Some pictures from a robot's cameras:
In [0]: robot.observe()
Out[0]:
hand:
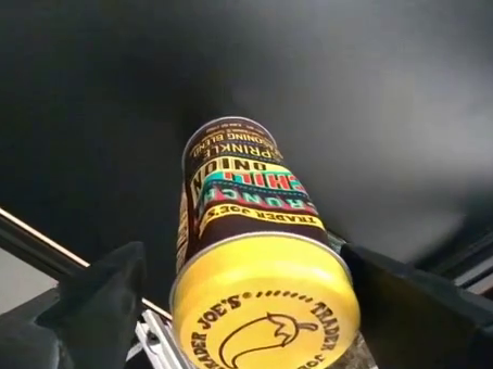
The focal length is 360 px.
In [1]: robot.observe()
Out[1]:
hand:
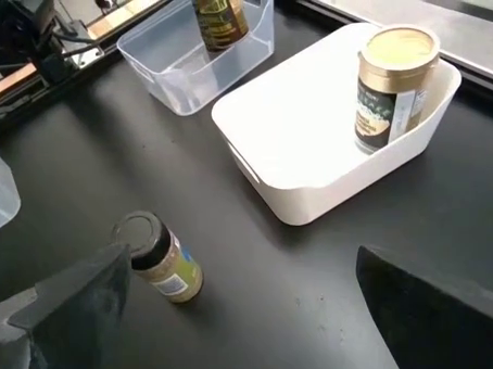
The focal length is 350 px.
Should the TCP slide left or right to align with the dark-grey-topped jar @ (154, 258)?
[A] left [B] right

[A] left

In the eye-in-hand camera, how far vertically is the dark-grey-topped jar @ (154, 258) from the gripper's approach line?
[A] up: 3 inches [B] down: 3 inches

[B] down: 3 inches

